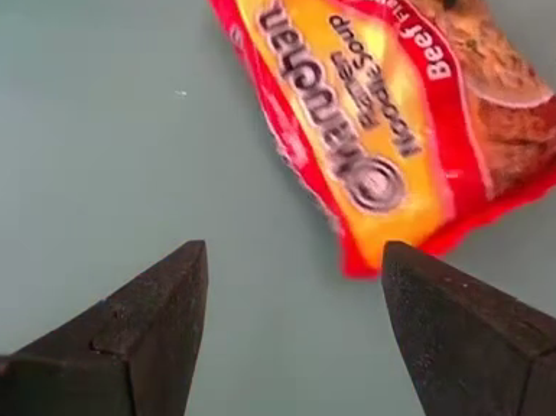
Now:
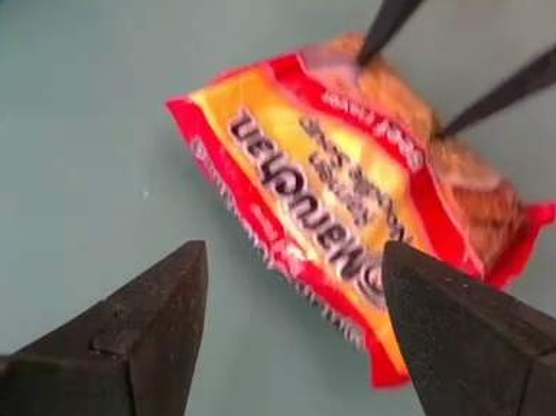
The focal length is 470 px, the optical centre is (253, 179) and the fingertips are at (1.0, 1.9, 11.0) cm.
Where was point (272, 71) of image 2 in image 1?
out of view
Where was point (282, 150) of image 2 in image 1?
[305, 44]
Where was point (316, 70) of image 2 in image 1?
out of view
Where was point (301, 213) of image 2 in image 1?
[313, 107]
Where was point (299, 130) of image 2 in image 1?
[328, 26]
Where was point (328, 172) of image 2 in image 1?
[348, 70]
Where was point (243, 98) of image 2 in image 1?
out of view
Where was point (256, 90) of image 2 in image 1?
out of view
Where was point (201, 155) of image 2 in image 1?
[238, 42]
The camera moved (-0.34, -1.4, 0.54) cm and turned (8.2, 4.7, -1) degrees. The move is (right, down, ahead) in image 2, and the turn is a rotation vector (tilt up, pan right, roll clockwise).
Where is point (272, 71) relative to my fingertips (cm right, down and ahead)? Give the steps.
In image 1: out of view, so can't triangulate
Depth by eye ≈ 19.5 cm
Right of the camera = (x - centre x) × depth / focal length = (272 - 253) × 19.5 / 470 = 0.8 cm
Down from the camera = (y - centre y) × depth / focal length = (71 - 179) × 19.5 / 470 = -4.5 cm
Offset = (right, down, depth) - fingertips = (0.8, -4.5, 19.5) - (1.0, 1.9, 11.0) = (-0.2, -6.4, 8.5) cm
If I closed now, would that point be between the fingertips? no
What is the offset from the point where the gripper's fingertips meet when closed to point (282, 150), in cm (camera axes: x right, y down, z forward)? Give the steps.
In image 1: (305, 44)
Lens distortion: small
Without the rotation = (305, 44) rotated by (-8.2, -4.7, 1) degrees = (267, 116)
Shift in y = 116 - 150 = -34 px
Pixels from centre = 116 - 179 = -63 px
Depth = (focal length × move down - pixels from centre × move ahead) / shift = (470 × (-1.4) - (-63) × 0.54) / (-34) = (-658 - (-34.02)) / (-34) = -623.98 / (-34) = 18.4 cm
Right of the camera = (x - centre x) × depth / focal length = (282 - 253) × 18.4 / 470 = 1.1 cm
Down from the camera = (y - centre y) × depth / focal length = (150 - 179) × 18.4 / 470 = -1.1 cm
Offset = (right, down, depth) - fingertips = (1.1, -1.1, 18.4) - (1.0, 1.9, 11.0) = (0.1, -3.0, 7.4) cm
If I closed now, would that point be between the fingertips? no
